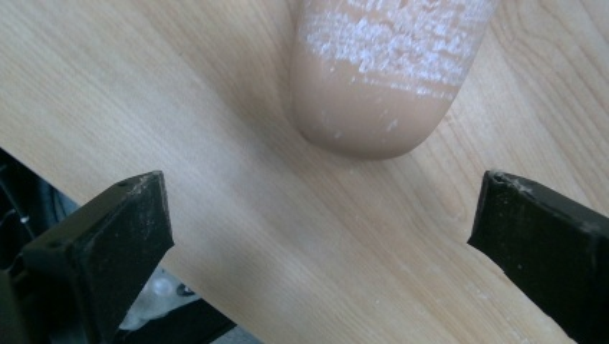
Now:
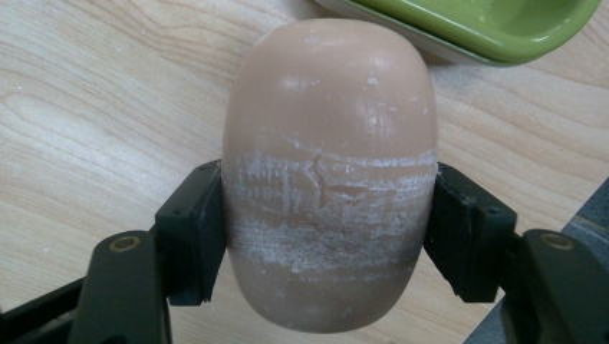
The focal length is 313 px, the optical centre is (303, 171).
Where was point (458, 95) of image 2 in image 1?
out of view
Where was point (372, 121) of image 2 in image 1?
out of view
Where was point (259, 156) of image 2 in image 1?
out of view
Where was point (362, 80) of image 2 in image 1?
out of view
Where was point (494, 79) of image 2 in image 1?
out of view
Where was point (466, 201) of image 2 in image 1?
on the gripper
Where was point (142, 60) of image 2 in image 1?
[483, 51]
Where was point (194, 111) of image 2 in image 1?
[494, 117]
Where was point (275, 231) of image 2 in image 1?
moved
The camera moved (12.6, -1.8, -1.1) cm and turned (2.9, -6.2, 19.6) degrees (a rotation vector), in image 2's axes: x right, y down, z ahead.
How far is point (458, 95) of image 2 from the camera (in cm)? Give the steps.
Match in image 1: out of view, so can't triangulate
Depth ~ 13.3 cm
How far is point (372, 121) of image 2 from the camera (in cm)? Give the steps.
Match in image 1: out of view, so can't triangulate
Depth ~ 6.7 cm
